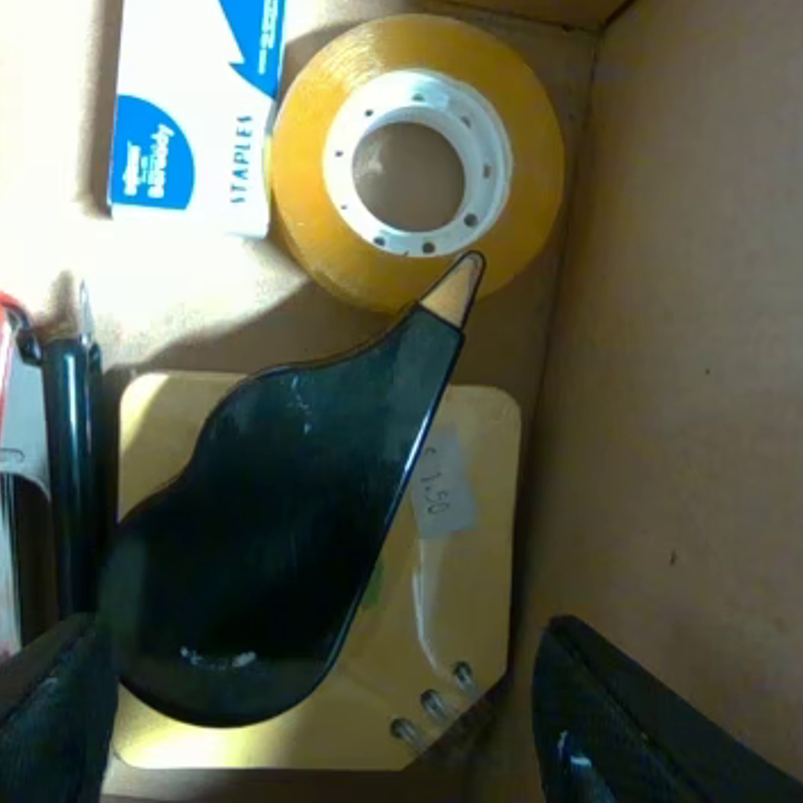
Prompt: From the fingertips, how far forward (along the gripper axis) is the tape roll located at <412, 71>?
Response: 8 centimeters.

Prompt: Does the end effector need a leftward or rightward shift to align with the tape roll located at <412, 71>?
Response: Right.

